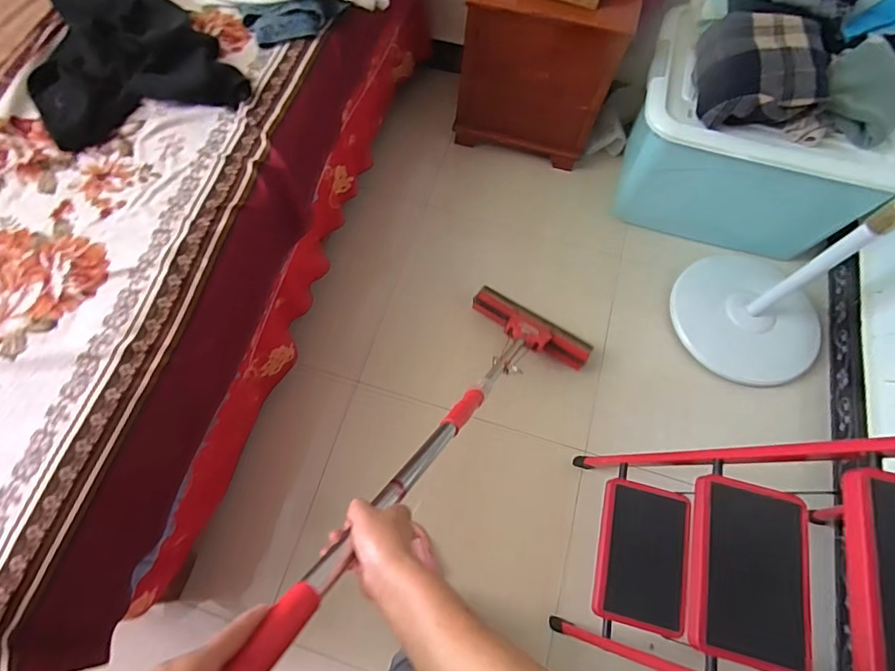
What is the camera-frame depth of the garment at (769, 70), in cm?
108.7
